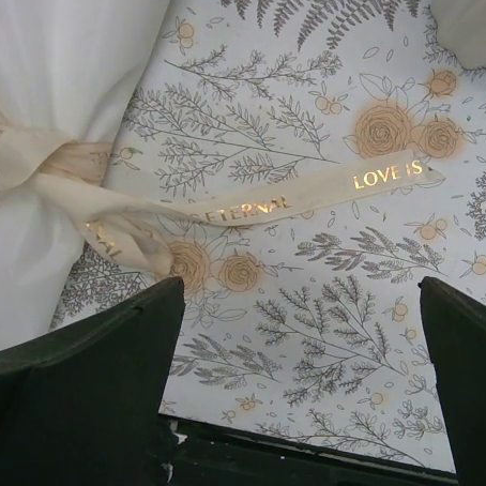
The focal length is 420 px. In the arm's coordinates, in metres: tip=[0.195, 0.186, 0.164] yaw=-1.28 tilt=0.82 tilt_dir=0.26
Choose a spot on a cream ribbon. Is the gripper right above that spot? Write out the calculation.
Cream ribbon: pixel (43, 160)
Going straight down, the gripper lands at: (296, 249)
Gap right in the picture ≈ -0.138 m
Gap up in the picture ≈ 0.055 m
Picture right, in the arm's axes = (cos(yaw), sin(yaw)) = (cos(-1.28), sin(-1.28)) = (0.287, -0.958)
Picture up, in the arm's axes = (-sin(yaw), cos(yaw)) = (0.958, 0.287)
Move = gap right × picture right + gap up × picture up = -0.138 × (0.287, -0.958) + 0.055 × (0.958, 0.287) = (0.013, 0.148) m
Target = tip + move = (0.195, 0.186) + (0.013, 0.148) = (0.208, 0.334) m
Length of the move = √(0.013² + 0.148²) = 0.149 m
Lined up (within 0.02 m)? 0.149 ≥ 0.02, so no
